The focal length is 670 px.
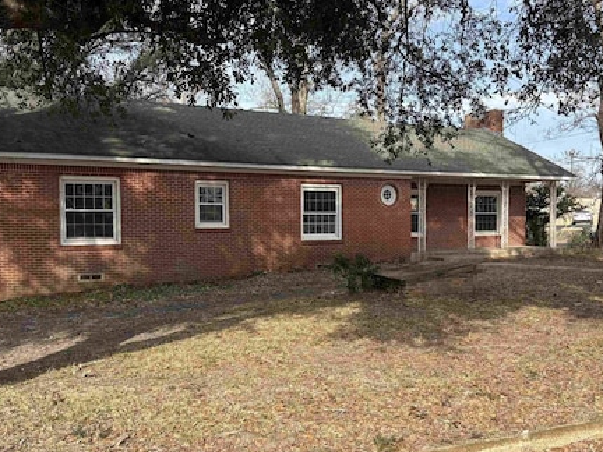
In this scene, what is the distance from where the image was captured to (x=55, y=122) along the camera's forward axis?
16214 millimetres

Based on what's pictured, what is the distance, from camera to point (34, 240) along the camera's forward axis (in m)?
14.7

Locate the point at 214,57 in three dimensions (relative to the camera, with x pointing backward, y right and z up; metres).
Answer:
(-9.48, -1.22, 2.36)

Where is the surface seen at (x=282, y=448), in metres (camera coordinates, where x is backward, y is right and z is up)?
(-4.65, -0.13, -1.56)

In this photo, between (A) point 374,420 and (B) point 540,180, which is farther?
(B) point 540,180

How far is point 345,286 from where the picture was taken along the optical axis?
1298 cm

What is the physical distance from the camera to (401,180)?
20.0 m

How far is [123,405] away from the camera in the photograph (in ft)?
18.1

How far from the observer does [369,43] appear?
9638 mm

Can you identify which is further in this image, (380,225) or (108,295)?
(380,225)

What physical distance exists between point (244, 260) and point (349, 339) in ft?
32.0

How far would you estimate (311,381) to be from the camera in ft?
20.3

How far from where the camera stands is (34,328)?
10.3 meters

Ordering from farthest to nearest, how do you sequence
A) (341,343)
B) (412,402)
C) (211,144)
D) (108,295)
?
(211,144) → (108,295) → (341,343) → (412,402)

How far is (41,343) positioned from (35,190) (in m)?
6.68

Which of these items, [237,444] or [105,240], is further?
[105,240]

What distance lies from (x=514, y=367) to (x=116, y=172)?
446 inches

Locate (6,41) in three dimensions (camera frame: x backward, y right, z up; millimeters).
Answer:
(-10976, -4764, 2983)

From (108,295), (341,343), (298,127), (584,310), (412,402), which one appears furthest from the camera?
(298,127)

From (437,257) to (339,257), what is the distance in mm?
8773

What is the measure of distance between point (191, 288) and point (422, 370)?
31.3 ft

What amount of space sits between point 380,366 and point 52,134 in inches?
453

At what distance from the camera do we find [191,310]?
11.5 m
